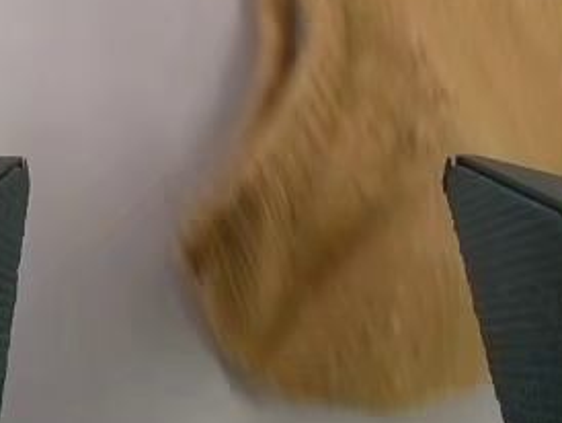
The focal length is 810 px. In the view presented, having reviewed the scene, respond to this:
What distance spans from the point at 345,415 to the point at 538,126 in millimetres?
88

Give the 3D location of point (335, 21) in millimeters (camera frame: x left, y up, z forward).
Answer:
(-10, 36, 155)

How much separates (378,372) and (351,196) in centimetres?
2.9

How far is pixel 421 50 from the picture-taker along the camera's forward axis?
0.162 m

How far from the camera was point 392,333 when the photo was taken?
0.135 metres

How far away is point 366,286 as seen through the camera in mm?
136

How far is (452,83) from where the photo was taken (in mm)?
164

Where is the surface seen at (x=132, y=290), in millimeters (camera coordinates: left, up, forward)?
(22, -11, 118)

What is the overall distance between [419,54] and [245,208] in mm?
54

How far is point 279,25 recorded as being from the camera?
0.500ft

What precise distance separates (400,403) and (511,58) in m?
0.087

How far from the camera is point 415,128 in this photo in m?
0.152

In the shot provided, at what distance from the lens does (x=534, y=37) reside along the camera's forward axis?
0.616ft

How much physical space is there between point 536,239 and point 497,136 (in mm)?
94

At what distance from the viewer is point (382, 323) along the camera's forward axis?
13.5cm

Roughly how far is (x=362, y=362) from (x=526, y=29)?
9.5 centimetres

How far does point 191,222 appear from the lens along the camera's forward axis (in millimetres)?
128

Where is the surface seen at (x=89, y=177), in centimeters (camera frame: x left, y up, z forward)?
(2.9, 0.5, 12.2)
